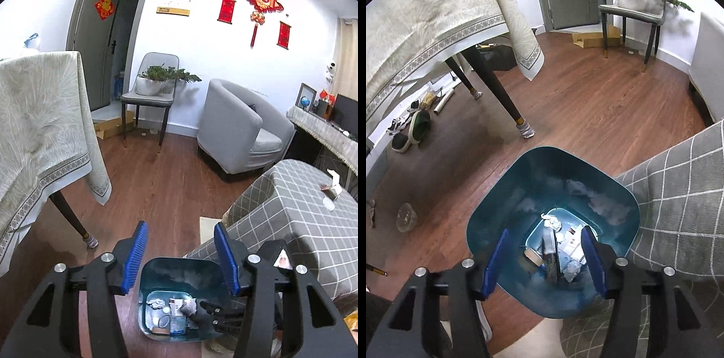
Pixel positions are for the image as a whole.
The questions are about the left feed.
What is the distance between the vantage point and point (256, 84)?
1.388m

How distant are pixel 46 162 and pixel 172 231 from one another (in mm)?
670

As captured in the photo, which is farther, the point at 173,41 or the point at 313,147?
the point at 313,147

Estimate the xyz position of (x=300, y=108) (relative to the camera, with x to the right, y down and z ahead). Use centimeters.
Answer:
(126.6, -74.1, 131.5)

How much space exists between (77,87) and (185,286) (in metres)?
0.697

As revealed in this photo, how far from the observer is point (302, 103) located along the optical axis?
1.347m

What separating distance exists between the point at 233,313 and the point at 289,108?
2001 mm

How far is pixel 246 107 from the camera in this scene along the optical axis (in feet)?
2.970

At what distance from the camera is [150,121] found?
1.692 meters

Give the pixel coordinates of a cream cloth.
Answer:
(17, 143)

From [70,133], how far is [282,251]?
420 mm

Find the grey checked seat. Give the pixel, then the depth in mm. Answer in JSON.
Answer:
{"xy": [306, 220], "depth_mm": 248}

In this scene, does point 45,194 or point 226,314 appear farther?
point 45,194

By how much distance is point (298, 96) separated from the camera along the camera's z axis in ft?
4.453

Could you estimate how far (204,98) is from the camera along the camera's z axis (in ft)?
5.056

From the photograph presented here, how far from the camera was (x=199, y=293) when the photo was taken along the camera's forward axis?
1.691 ft

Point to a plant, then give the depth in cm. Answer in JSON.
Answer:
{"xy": [152, 94], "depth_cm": 123.7}

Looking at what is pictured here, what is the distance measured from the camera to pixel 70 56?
0.212 meters

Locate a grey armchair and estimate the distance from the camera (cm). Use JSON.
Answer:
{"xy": [237, 132], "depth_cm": 99.7}

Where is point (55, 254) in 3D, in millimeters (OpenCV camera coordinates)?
(-564, 340, 559)
